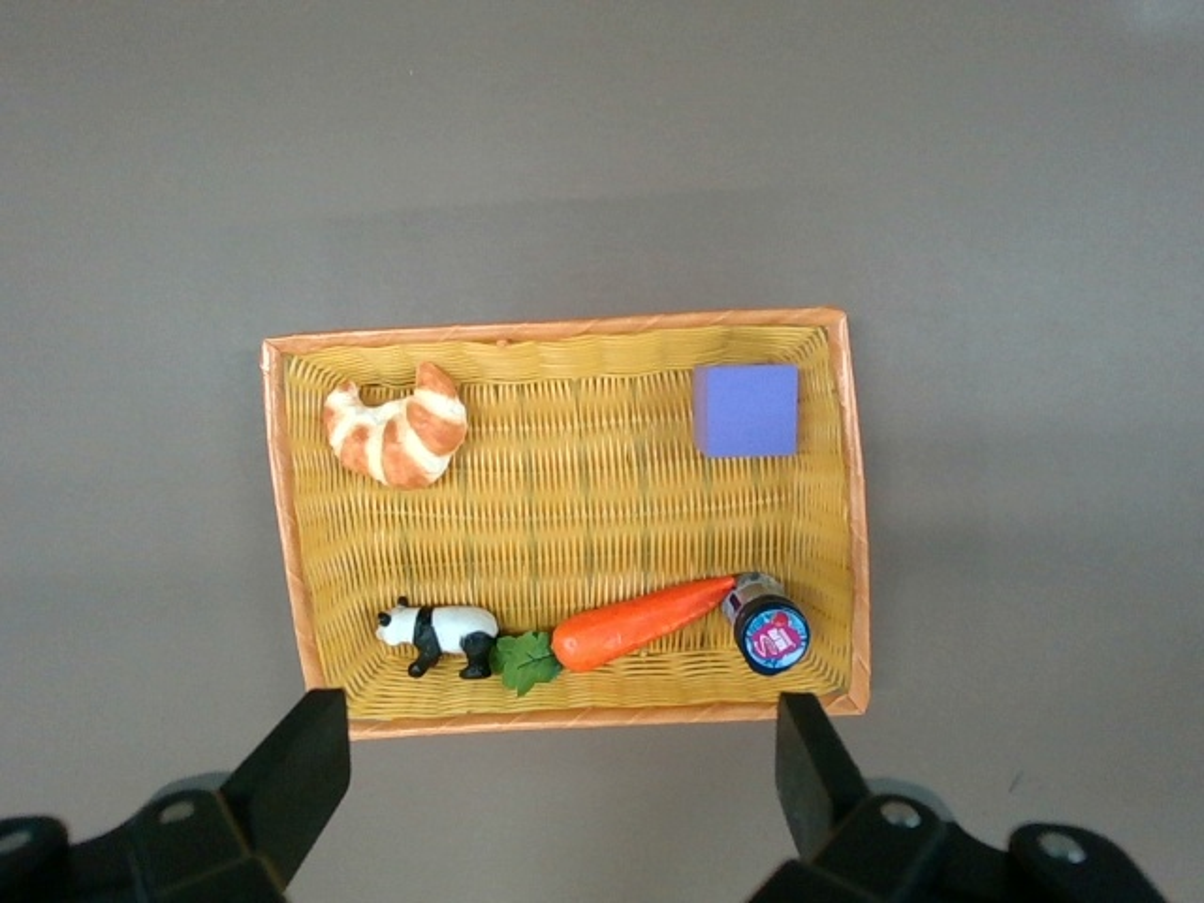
If you scatter-plot the objects' pixel coordinates on matplotlib's default y-up axes without inverting them, which of the croissant or the small bottle at (772, 629) is plotted higher?
Answer:
the small bottle
From the camera's viewpoint, would 'go right of the carrot' be a good hint for finding the croissant?
Answer:
no
In a mirrored copy of the camera image, which side of the croissant would the carrot appear on: left or right?
Answer:
left
Which of the two gets the smaller horizontal pixel coordinate, the small bottle at (772, 629) or the toy panda?
Answer:
the toy panda
If a list named the purple block at (745, 405) as the bulky one and the tray at (578, 499) as the compact one, would the list contain an error?
Answer:
yes
Trimming the image upward from its lower edge, which of the small bottle at (772, 629) or the purple block at (745, 405) is the last to be trimmed off?
Answer:
the purple block
